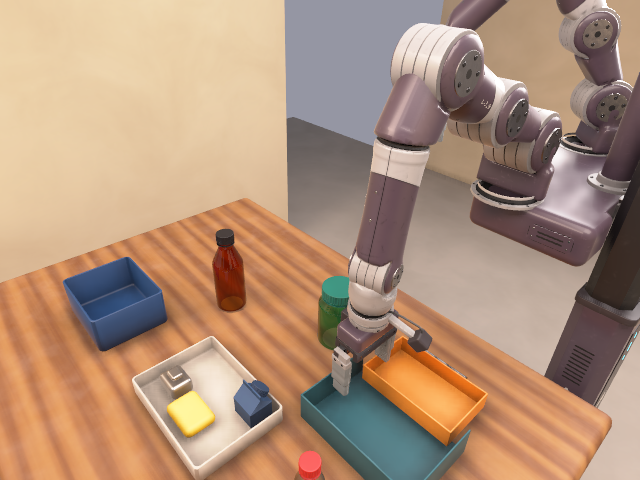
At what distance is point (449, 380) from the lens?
79.5cm

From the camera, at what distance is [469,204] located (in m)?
3.176

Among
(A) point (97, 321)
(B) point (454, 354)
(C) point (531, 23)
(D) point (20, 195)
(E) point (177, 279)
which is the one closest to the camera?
(A) point (97, 321)

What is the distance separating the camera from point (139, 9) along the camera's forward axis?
5.405ft

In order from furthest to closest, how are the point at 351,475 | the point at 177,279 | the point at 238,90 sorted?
the point at 238,90 > the point at 177,279 > the point at 351,475

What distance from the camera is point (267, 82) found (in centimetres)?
215.7

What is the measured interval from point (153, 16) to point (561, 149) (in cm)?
149.5

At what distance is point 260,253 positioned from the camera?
1.160 metres

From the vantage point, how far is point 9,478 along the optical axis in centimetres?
65.1

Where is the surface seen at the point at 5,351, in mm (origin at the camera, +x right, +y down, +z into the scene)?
(-601, 213, 856)

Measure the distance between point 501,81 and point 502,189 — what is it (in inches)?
11.08

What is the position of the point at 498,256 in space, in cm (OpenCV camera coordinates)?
(104.3, 9.6, 262.0)

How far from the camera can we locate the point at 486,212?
2.787ft

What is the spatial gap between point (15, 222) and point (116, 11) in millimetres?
851

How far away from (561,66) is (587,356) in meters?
2.401

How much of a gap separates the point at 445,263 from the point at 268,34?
1.516 m

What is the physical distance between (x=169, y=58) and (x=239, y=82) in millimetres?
349

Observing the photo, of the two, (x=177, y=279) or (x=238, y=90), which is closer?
(x=177, y=279)

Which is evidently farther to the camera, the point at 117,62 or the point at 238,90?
the point at 238,90

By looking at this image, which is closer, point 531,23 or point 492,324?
point 492,324

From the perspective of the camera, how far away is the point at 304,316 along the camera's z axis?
960 mm

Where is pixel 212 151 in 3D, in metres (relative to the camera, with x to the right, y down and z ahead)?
(-0.505, -0.416, 2.105)

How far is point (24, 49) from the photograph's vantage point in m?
1.464
